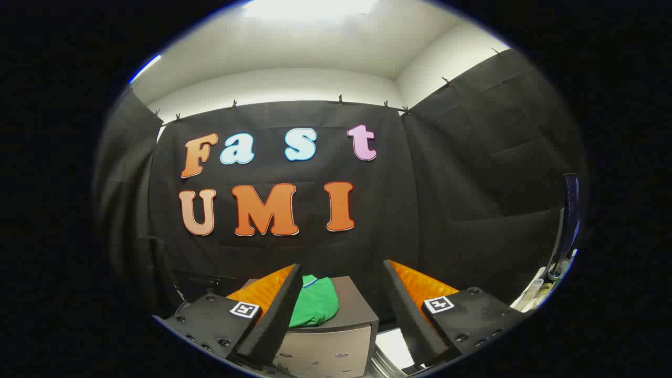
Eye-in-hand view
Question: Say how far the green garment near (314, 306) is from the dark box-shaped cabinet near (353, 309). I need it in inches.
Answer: 5.4

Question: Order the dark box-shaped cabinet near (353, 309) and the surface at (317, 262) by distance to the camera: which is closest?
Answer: dark box-shaped cabinet near (353, 309)

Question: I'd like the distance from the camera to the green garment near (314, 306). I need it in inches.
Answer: 17.9

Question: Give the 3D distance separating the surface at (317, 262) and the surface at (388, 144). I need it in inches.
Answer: 43.2

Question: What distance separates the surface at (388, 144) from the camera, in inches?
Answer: 48.7

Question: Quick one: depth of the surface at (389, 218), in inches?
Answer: 44.1

